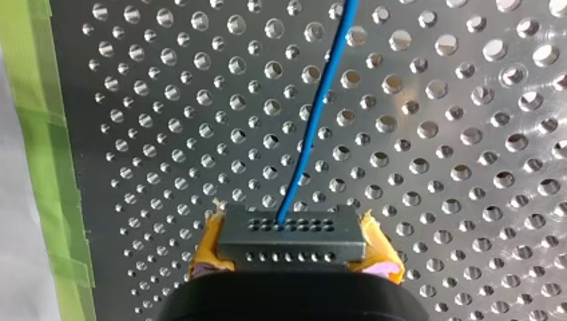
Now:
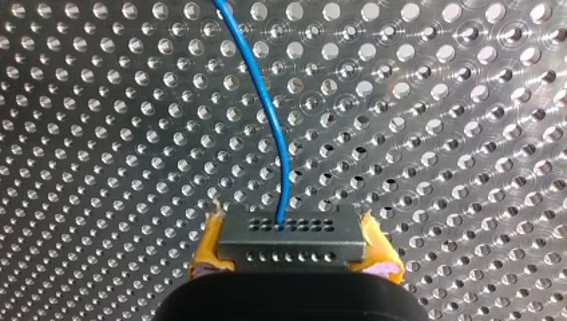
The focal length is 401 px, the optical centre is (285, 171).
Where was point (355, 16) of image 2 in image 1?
out of view
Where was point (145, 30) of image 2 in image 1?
out of view
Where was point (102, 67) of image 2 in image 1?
out of view
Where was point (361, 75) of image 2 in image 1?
out of view
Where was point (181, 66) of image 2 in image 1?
out of view
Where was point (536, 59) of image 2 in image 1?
out of view
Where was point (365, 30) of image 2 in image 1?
out of view
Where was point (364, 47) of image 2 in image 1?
out of view
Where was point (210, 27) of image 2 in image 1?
out of view
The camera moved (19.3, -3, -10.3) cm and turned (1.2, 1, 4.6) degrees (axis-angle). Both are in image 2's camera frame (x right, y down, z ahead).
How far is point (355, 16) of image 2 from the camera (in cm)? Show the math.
In image 1: out of view, so can't triangulate
Estimated depth ≈ 21.3 cm
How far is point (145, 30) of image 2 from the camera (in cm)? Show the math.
In image 1: out of view, so can't triangulate
Estimated depth ≈ 24.4 cm
